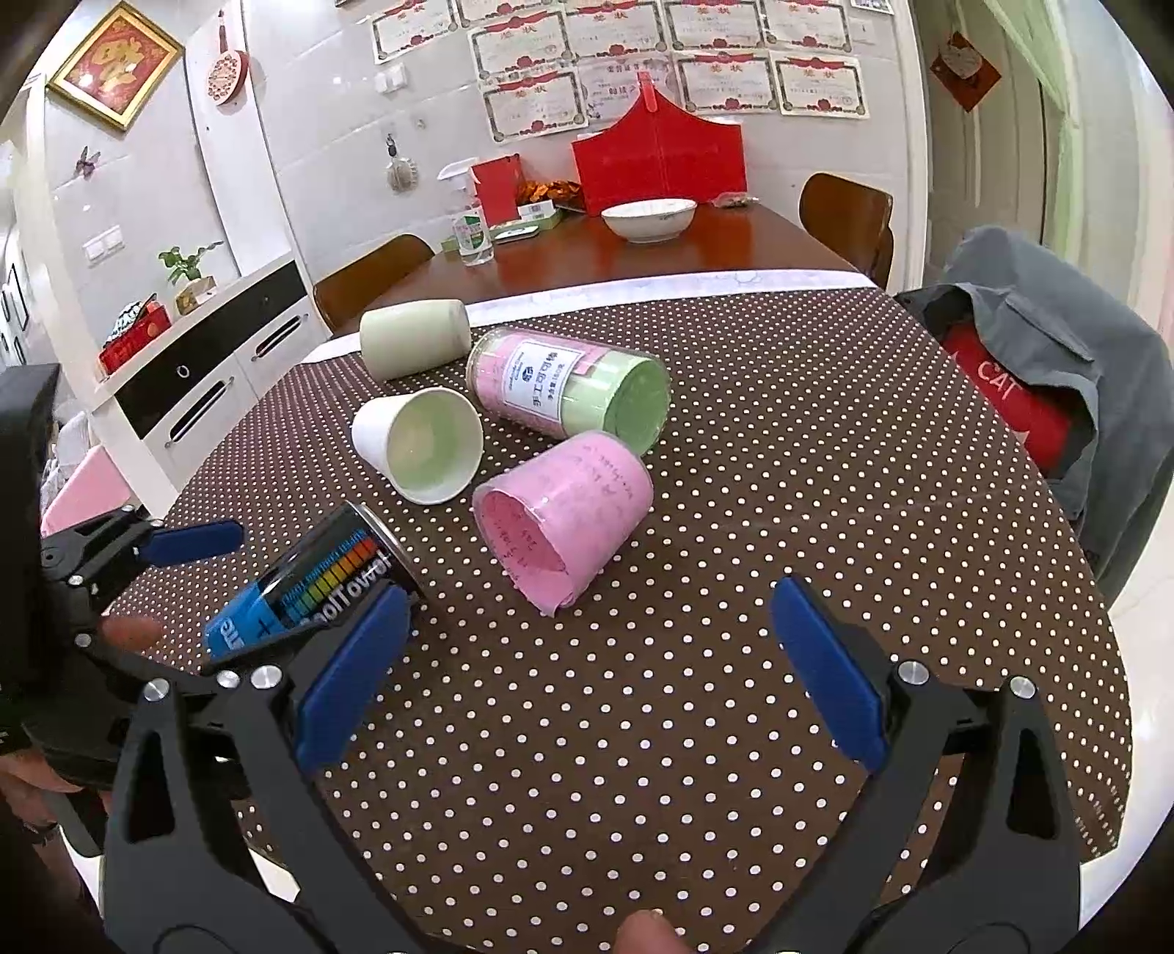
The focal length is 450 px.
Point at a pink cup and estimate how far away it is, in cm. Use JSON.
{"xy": [565, 505], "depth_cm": 19.3}
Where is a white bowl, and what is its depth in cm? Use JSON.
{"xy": [650, 217], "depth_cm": 66.4}
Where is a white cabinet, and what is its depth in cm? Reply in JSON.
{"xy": [205, 382], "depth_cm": 94.8}
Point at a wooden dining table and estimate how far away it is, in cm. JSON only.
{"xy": [660, 257], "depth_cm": 62.7}
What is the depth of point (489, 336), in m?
0.322
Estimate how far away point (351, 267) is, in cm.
88.4
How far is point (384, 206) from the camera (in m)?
1.203
